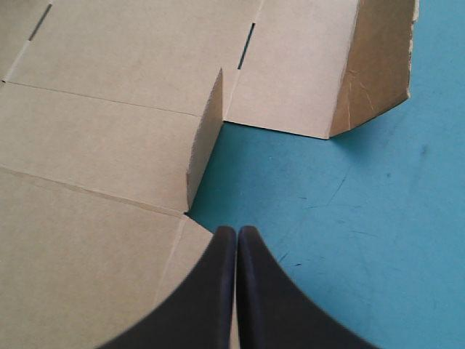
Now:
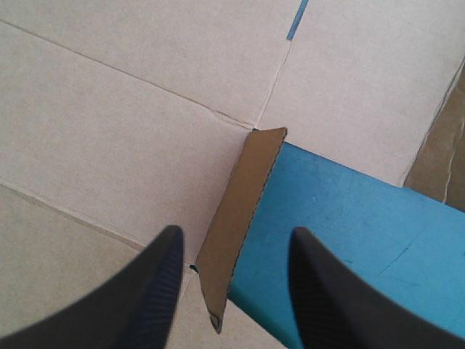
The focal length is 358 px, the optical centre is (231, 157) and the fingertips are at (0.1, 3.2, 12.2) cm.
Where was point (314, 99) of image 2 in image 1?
[259, 97]
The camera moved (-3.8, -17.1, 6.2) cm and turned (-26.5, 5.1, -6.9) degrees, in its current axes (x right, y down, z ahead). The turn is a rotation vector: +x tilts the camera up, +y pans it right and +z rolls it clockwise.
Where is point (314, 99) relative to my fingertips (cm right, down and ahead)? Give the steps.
Match in image 1: (259, 97)
Lens distortion: small
Corrected for the turn = (259, 97) rotated by (26.5, -5.1, 6.9) degrees = (249, -99)
Shift in y = -99 − 99 = -198 px
Pixels from centre = -99 − 157 = -256 px
Depth = (focal length × move down − pixels from centre × move ahead) / shift = (358 × (-17.1) − (-256) × 6.2) / (-198) = (-6121.8 − (-1587.2)) / (-198) = -4534.6 / (-198) = 22.9 cm
Right of the camera = (x − centre x) × depth / focal length = (314 − 231) × 22.9 / 358 = 5.3 cm
Down from the camera = (y − centre y) × depth / focal length = (99 − 157) × 22.9 / 358 = -3.7 cm
From the fingertips = (right, down, depth) − fingertips = (5.3, -3.7, 22.9) − (0.1, 3.2, 12.2) = (5.2, -6.9, 10.7) cm
Would the fingertips close on that exact spot? no
